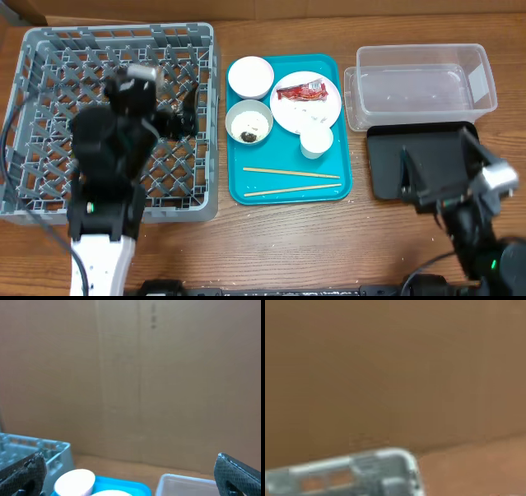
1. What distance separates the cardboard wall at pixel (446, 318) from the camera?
49.2 cm
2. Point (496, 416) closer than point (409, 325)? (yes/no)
no
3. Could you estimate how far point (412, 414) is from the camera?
57.6 cm
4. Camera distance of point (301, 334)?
48.7 cm
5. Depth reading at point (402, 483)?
50.1 cm
